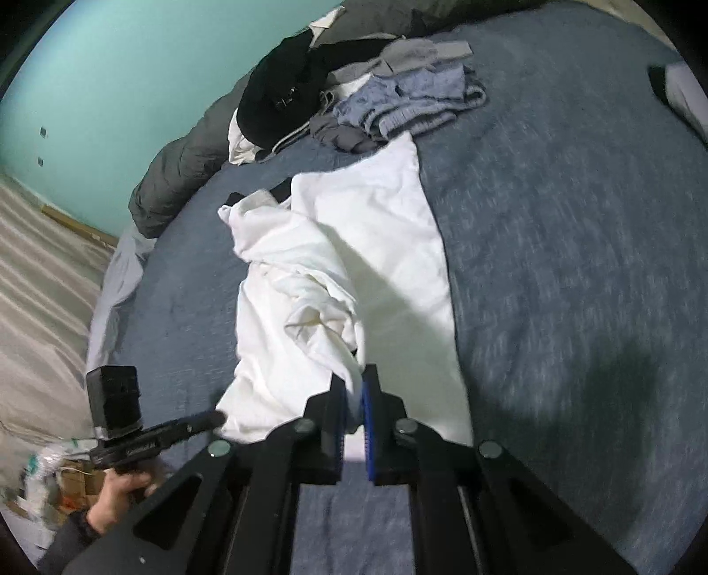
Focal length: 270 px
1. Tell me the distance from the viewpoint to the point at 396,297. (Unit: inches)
8.9 in
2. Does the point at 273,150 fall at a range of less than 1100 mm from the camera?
yes
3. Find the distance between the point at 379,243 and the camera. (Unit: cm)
25.5 cm
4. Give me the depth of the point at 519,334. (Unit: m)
0.174 m
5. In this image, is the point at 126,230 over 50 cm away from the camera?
yes
